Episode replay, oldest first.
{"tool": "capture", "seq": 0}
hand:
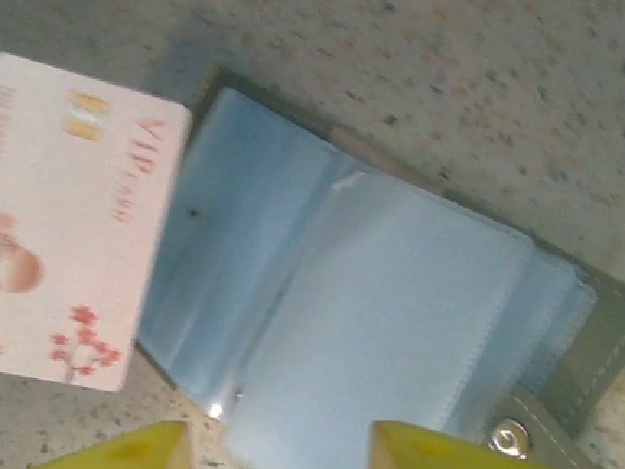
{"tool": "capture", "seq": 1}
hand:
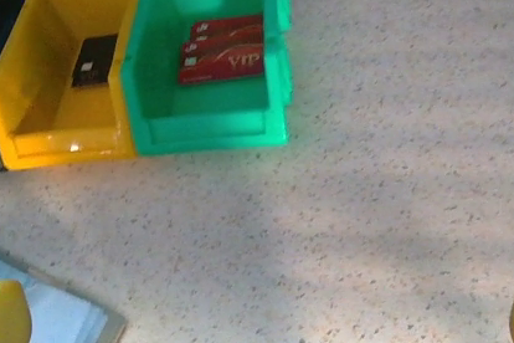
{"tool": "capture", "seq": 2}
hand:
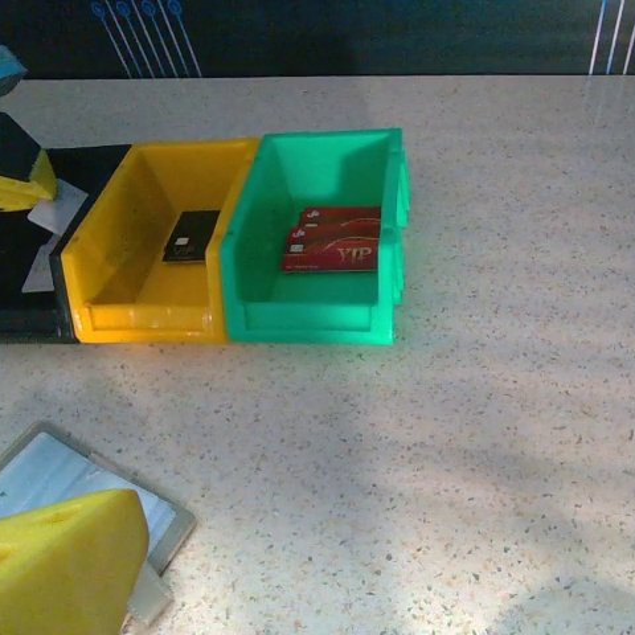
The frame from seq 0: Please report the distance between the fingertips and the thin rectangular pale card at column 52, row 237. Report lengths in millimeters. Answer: 86
